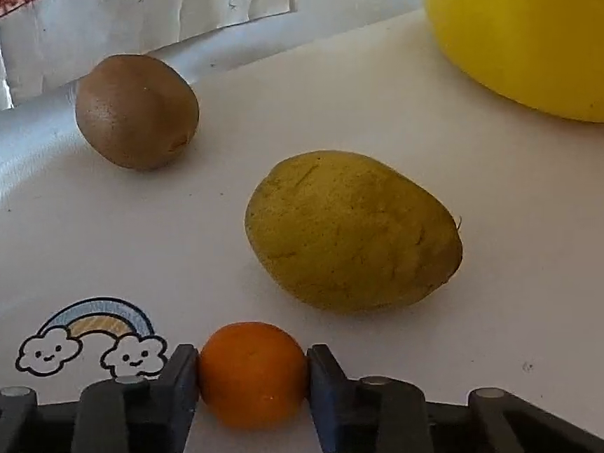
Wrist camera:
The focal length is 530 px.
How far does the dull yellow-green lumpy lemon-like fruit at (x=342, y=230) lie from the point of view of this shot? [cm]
15.4 cm or so.
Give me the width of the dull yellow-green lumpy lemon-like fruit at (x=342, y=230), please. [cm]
It measures about 6.7 cm.
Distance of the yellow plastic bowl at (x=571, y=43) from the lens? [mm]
Depth: 200 mm.
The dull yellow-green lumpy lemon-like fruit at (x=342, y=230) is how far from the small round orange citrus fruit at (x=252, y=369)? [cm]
Straight line: 5.0 cm.
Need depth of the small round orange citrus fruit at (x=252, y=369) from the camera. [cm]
The camera is 13.2 cm from the small round orange citrus fruit at (x=252, y=369).
